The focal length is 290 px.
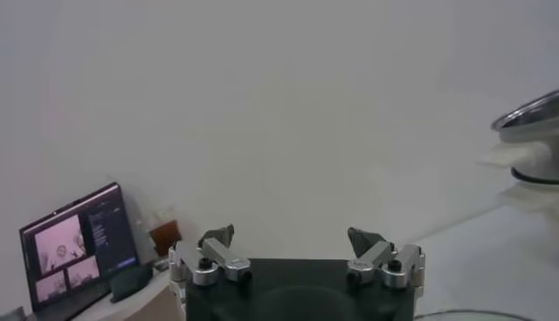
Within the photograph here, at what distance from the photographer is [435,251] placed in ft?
1.949

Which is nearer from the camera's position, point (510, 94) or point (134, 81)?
point (510, 94)

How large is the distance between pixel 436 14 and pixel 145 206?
874 millimetres

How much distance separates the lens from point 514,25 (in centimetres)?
61.9

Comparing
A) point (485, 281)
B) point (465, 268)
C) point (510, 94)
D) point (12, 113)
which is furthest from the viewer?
point (12, 113)

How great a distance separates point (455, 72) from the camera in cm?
64.2

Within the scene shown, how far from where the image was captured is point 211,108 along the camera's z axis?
0.740 meters

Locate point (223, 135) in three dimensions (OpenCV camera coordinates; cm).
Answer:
(-14.9, -6.7, 74.3)

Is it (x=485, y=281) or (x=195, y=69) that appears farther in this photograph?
(x=195, y=69)

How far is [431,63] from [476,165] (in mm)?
255

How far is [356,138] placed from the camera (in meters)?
0.689

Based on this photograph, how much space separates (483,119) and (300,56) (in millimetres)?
442

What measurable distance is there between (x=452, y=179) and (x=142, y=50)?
84.0 centimetres

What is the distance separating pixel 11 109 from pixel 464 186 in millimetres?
1249

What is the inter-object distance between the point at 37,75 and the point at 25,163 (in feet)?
0.866

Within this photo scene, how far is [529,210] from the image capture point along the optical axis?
33.6 centimetres

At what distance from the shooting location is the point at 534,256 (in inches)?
17.70

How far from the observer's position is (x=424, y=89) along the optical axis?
0.655 meters

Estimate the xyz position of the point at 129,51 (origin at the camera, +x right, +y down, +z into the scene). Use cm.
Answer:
(-40.4, -29.3, 76.1)

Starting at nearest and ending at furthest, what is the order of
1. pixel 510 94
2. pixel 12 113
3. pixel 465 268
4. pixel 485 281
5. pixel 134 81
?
pixel 485 281 → pixel 465 268 → pixel 510 94 → pixel 134 81 → pixel 12 113

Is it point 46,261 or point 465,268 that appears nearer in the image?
point 465,268

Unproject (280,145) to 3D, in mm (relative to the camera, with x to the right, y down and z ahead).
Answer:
(0, -41, 720)

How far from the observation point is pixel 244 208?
75.3 centimetres
